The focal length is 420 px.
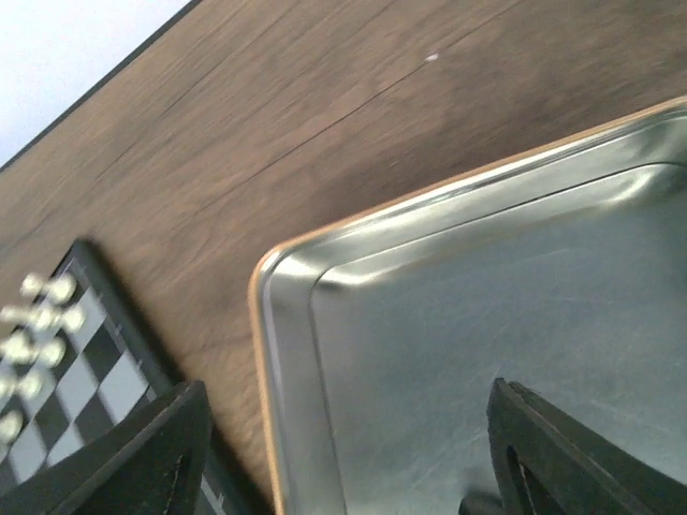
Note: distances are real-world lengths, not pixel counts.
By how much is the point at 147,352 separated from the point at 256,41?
0.222 meters

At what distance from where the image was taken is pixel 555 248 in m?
0.180

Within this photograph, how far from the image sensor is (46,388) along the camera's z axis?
11.53 inches

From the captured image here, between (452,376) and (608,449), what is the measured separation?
0.129 metres

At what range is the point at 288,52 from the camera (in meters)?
0.276

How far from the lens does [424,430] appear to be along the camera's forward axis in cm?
18.9

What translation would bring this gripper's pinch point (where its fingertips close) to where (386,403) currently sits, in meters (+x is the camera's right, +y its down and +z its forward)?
(0.020, 0.035, 0.104)

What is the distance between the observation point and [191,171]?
0.967 feet

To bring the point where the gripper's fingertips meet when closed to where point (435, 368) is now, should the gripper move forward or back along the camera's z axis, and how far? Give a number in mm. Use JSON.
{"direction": "forward", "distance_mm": 97}

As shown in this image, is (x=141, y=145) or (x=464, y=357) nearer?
(x=464, y=357)

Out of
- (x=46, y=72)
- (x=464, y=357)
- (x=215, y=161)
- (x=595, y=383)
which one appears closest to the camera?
(x=595, y=383)

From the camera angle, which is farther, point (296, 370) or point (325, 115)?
point (325, 115)

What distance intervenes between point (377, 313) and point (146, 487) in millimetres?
151

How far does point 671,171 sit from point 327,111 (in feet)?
0.568

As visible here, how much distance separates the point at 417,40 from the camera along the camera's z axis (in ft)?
0.767

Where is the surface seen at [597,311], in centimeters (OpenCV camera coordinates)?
(10.4, 2.2, 16.9)

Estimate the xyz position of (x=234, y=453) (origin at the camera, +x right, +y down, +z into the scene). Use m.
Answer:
(-0.060, 0.110, 0.233)

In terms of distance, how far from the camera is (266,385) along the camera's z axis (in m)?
0.170

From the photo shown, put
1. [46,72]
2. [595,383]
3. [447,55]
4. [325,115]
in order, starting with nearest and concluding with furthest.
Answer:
[595,383] → [447,55] → [325,115] → [46,72]

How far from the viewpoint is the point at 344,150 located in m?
0.241

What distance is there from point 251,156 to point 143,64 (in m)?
0.161

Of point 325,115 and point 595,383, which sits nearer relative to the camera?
point 595,383

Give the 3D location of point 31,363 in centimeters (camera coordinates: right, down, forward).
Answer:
(-22.9, 7.8, 30.6)

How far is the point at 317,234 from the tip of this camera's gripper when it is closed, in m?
0.091

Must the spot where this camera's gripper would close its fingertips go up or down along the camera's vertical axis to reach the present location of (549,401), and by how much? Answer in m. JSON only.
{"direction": "down", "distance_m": 0.025}

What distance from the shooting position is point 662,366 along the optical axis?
156 millimetres

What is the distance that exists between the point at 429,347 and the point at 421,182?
0.083 metres
